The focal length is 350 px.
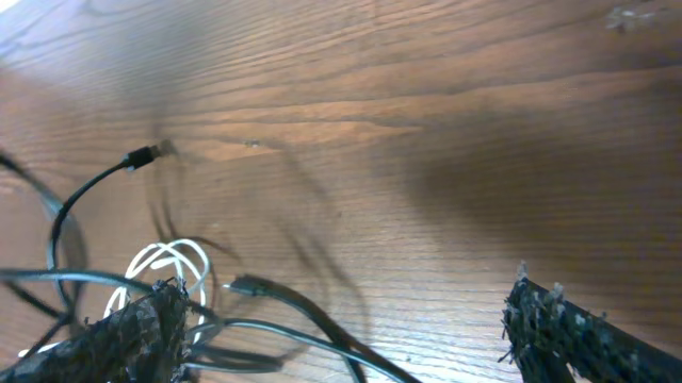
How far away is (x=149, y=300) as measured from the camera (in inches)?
3.25

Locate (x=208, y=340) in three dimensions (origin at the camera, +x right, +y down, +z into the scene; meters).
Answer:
(-0.092, 0.108, 0.244)

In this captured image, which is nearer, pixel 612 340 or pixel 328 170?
pixel 612 340

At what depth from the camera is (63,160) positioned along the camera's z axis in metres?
0.40

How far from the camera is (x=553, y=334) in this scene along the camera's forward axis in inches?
3.03

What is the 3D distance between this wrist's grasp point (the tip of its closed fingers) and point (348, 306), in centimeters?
11.5

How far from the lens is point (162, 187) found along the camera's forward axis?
30.4 cm

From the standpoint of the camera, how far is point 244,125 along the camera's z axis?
0.908 feet

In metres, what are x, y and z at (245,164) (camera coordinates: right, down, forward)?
(-0.071, -0.020, 0.267)

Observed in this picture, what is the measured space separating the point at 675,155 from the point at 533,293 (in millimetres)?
129

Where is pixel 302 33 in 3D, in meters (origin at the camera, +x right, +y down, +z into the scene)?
(-0.028, -0.124, 0.272)

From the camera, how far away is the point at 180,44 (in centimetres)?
34.3

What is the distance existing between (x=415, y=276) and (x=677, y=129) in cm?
13.9

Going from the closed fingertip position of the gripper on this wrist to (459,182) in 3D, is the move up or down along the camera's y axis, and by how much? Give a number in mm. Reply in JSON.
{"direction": "up", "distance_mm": 39}

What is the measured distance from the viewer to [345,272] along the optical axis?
0.21 meters

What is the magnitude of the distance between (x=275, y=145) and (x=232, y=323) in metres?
0.13

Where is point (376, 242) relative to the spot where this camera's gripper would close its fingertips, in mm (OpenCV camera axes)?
(23, -4, 111)

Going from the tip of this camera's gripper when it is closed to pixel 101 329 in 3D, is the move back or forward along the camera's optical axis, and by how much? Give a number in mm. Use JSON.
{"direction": "back", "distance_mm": 27}

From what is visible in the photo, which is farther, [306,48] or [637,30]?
[306,48]

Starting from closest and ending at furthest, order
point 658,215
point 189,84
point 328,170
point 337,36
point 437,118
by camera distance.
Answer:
point 658,215
point 437,118
point 328,170
point 337,36
point 189,84

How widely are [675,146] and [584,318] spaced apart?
0.457 ft

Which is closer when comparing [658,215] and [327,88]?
[658,215]

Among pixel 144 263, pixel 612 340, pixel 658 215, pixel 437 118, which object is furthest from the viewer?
pixel 144 263

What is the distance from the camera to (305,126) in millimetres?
249

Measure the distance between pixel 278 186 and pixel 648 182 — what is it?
0.20m

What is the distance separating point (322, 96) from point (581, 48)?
0.15 meters

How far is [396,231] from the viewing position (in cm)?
20.2
